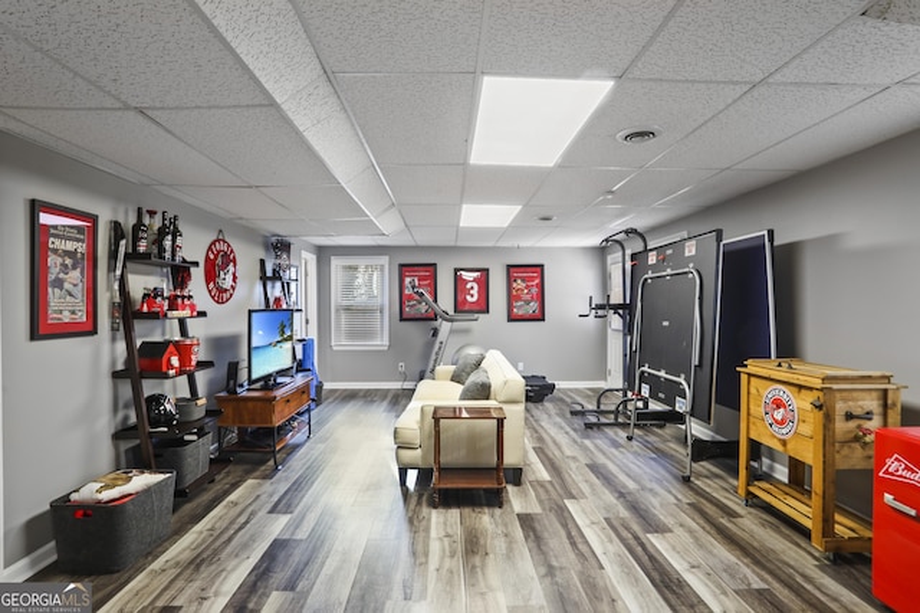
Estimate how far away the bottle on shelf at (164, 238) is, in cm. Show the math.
Edge pixels: (163, 210), (163, 260)
Real span ~ 35.3 cm
Span in the image = 260 - 210 = 50 px
Focal length ~ 420 px
Depth = focal length * real span / span in the image = 420 * 35.3 / 50 = 296.5 cm
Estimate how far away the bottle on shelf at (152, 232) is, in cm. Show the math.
Edge pixels: (151, 208), (153, 257)
Real span ~ 35.0 cm
Span in the image = sqrt((153 - 151)**2 + (257 - 208)**2) = 49 px
Depth = focal length * real span / span in the image = 420 * 35.0 / 49 = 300.0 cm
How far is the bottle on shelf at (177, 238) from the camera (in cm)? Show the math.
Edge pixels: (177, 214), (176, 262)
Real span ~ 34.9 cm
Span in the image = sqrt((177 - 176)**2 + (262 - 214)**2) = 48 px
Depth = focal length * real span / span in the image = 420 * 34.9 / 48 = 305.4 cm
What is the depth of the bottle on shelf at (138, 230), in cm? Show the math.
Edge pixels: (139, 206), (139, 254)
Real span ~ 32.1 cm
Span in the image = 254 - 206 = 48 px
Depth = focal length * real span / span in the image = 420 * 32.1 / 48 = 280.9 cm
